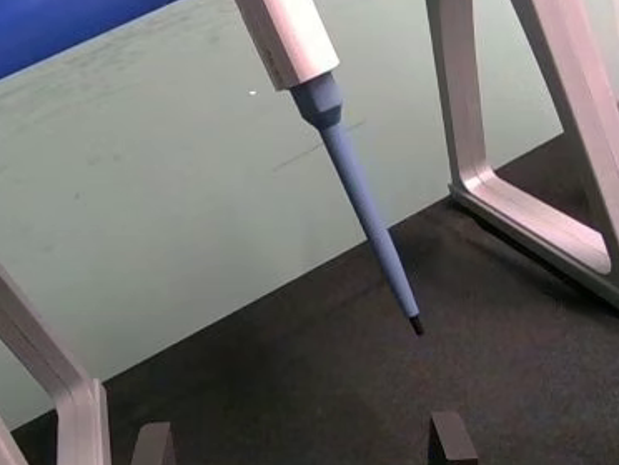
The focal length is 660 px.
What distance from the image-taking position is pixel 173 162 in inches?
27.95

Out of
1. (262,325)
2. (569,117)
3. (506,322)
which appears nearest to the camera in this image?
(569,117)

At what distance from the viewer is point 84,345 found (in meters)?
0.765

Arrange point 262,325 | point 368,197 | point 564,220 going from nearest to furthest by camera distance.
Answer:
point 368,197, point 564,220, point 262,325

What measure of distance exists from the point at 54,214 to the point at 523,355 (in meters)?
0.525

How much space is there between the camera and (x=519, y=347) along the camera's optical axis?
0.321m

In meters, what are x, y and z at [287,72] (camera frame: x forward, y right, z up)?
(0.221, -0.008, 0.055)

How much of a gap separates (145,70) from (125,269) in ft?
0.753

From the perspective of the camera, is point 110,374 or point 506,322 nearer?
point 506,322

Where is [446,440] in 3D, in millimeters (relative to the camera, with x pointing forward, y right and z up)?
(167, 33, -51)

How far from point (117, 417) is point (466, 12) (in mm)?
306

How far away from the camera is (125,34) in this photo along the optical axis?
629mm

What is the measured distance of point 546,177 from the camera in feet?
1.377

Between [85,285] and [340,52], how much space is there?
1.264 feet

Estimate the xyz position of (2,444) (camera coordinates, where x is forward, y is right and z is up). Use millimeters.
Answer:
(245, -115, -79)

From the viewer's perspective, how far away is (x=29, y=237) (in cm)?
68.0

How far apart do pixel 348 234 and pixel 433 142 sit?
157mm

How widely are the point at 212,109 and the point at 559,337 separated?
479 millimetres

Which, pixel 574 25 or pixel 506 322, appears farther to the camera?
pixel 506 322

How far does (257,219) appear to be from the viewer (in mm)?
784

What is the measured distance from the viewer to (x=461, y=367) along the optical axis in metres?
0.323

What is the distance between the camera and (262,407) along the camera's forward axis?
0.348m

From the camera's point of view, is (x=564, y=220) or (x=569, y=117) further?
(x=564, y=220)
